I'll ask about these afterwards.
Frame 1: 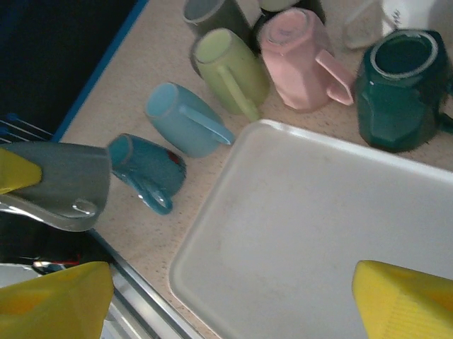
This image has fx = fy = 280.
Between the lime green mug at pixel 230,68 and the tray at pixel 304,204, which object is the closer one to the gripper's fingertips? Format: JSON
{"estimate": "tray"}
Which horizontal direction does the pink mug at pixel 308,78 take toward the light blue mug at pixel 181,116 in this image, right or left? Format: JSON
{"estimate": "left"}
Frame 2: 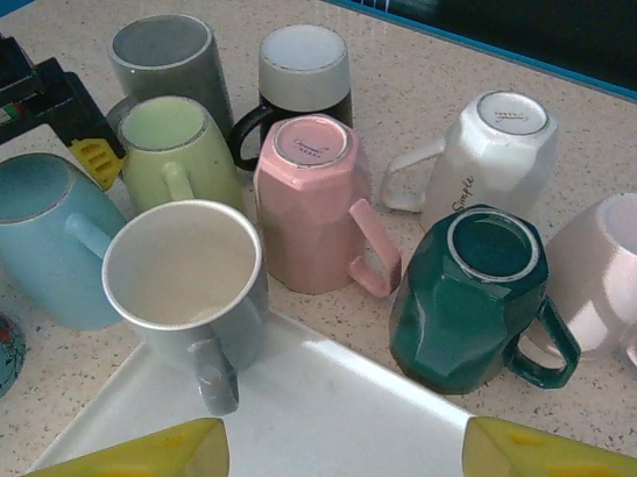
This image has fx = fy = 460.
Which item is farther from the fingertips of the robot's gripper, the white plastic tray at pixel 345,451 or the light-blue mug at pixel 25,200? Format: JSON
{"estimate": "light-blue mug"}
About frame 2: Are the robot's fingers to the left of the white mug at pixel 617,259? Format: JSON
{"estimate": true}
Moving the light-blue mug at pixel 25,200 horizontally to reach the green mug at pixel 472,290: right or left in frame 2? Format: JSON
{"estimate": "right"}
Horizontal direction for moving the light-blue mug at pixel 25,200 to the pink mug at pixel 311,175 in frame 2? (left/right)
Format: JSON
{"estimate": "right"}
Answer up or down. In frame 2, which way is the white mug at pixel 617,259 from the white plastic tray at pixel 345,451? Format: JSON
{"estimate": "up"}
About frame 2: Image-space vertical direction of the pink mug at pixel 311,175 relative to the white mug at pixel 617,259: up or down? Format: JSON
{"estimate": "up"}
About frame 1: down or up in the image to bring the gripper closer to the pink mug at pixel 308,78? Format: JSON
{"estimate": "up"}
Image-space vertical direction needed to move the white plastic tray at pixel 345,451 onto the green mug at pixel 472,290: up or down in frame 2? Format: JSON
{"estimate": "up"}
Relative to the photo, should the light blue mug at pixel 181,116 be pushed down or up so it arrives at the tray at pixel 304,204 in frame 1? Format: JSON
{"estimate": "down"}
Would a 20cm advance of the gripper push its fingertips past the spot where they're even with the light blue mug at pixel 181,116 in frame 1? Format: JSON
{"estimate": false}
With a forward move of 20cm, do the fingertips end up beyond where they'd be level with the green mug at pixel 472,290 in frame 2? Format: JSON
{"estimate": true}
